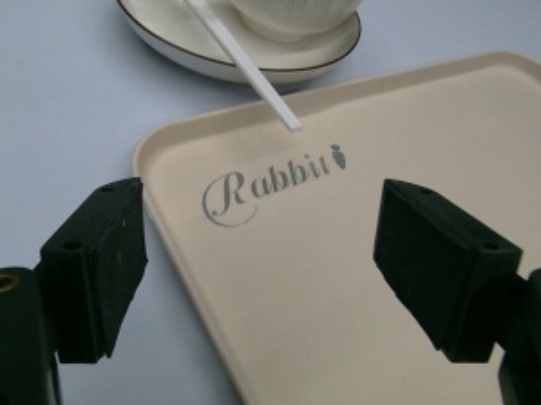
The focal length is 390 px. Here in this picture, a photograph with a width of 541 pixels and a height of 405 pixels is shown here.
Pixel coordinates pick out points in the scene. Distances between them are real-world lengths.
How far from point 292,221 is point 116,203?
0.13 meters

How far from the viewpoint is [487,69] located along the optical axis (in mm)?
367

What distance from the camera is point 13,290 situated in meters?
0.07

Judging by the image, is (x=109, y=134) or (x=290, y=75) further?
(x=290, y=75)

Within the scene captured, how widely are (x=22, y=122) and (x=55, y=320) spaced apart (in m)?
0.17

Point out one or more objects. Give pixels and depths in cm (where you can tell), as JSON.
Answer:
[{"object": "white plate", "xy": [170, 38]}, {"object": "white chopstick", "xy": [243, 65], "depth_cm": 22.3}, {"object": "cream tray", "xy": [413, 143], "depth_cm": 27.6}]

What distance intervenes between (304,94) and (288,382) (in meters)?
0.17

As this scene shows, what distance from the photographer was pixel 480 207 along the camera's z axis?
0.842 feet

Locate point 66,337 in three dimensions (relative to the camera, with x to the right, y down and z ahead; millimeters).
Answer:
(-39, 25, 70)

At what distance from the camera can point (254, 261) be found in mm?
189

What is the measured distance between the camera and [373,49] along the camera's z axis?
0.34 metres

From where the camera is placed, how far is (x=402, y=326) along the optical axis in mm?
191

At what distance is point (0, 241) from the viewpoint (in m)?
0.16

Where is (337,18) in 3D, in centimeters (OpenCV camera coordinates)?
(4.5, -12.6, 27.5)

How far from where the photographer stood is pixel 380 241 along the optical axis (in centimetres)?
10.4

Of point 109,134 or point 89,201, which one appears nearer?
point 89,201

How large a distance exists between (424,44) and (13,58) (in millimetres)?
336

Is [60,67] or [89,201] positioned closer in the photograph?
[89,201]
